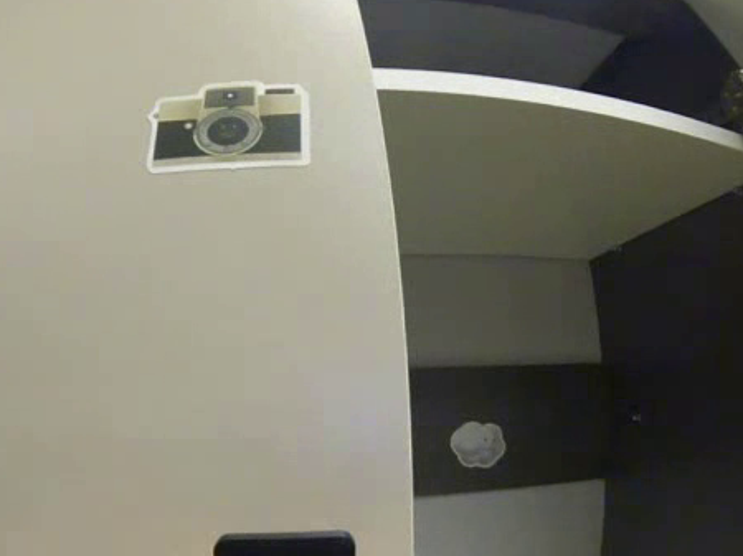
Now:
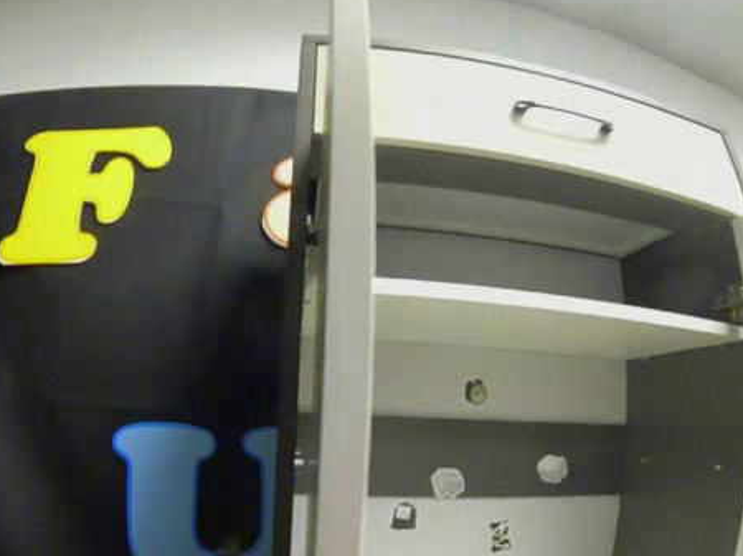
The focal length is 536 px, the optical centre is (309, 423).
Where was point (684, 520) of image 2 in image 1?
[716, 523]
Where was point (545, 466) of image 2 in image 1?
[465, 441]
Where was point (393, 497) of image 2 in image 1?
hidden
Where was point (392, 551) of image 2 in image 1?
out of view
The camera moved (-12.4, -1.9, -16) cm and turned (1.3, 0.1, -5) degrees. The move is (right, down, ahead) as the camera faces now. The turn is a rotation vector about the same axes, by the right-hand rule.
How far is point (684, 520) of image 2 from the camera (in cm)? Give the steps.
Match in image 1: (716, 523)
Lens distortion: too large to triangulate
Depth ≈ 33.2 cm
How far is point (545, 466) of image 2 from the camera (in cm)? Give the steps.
Match in image 1: (465, 441)
Lens distortion: too large to triangulate
Depth ≈ 44.1 cm
